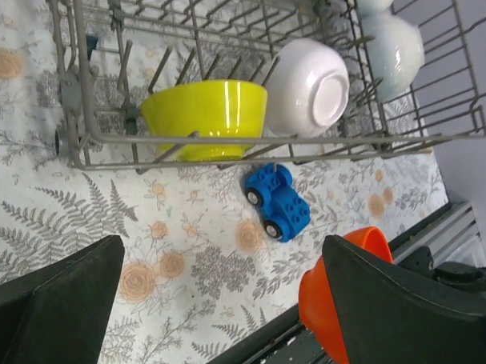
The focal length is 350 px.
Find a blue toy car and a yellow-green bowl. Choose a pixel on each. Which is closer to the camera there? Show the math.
Blue toy car: pixel (271, 194), depth ≈ 42.4 cm
Yellow-green bowl: pixel (212, 107), depth ≈ 26.0 cm
Comparison: 26.0 < 42.4
Closer to the camera: yellow-green bowl
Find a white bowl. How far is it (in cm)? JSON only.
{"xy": [396, 45], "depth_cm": 43.9}
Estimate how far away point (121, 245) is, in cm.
14.6
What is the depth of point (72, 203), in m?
0.325
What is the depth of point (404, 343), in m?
0.083
